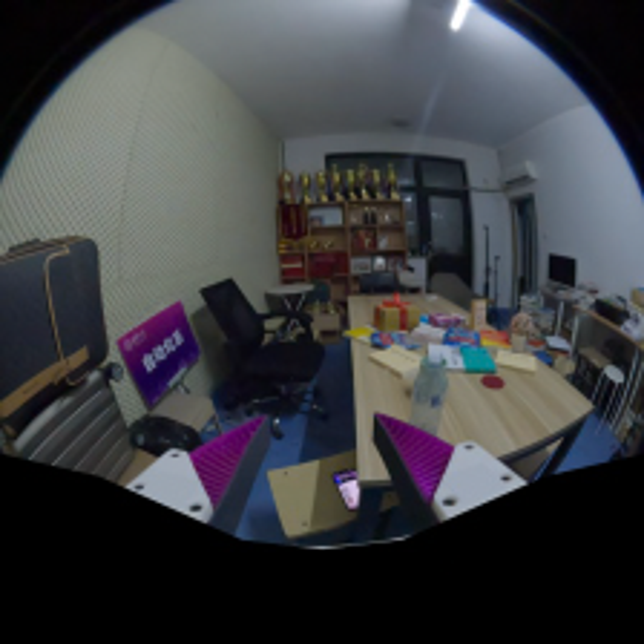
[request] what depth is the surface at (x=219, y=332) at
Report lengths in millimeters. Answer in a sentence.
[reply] The depth of the surface at (x=219, y=332) is 2058 mm.
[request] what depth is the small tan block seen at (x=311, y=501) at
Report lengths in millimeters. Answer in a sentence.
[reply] The depth of the small tan block seen at (x=311, y=501) is 620 mm.
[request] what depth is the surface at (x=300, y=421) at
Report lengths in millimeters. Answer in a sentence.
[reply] The depth of the surface at (x=300, y=421) is 1689 mm.
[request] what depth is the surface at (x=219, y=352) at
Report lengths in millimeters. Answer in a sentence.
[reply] The depth of the surface at (x=219, y=352) is 2042 mm.
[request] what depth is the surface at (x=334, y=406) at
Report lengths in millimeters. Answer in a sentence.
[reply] The depth of the surface at (x=334, y=406) is 1841 mm.
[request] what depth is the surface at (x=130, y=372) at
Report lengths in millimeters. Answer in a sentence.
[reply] The depth of the surface at (x=130, y=372) is 978 mm.
